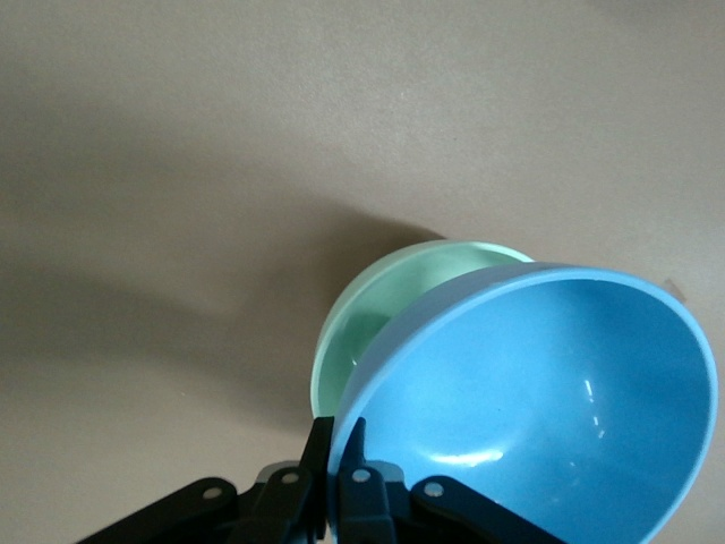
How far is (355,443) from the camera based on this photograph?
0.455ft

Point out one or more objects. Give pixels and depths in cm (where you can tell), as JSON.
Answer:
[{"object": "blue bowl", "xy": [545, 408], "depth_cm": 17.3}, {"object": "green bowl", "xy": [375, 324]}]

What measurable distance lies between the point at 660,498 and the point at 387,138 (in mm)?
184

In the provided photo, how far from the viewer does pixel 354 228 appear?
0.231 meters

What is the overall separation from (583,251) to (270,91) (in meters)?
0.206

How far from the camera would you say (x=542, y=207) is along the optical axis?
0.836 ft

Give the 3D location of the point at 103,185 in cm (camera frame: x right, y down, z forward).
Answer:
(-11.8, -4.1, 19.5)

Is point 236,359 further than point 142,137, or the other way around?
point 236,359

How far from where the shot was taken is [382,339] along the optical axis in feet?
0.428

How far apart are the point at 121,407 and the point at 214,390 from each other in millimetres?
48

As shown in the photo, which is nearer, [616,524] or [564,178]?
[616,524]

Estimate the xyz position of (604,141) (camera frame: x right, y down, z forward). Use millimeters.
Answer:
(137, -78, 250)

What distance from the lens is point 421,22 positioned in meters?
0.205

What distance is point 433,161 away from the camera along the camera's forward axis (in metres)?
0.229

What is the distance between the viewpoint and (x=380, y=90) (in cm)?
21.1

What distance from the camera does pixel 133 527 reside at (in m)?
0.097

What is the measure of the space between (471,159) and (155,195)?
0.522 feet

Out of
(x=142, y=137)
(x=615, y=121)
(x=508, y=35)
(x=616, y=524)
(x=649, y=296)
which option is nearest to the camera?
(x=649, y=296)
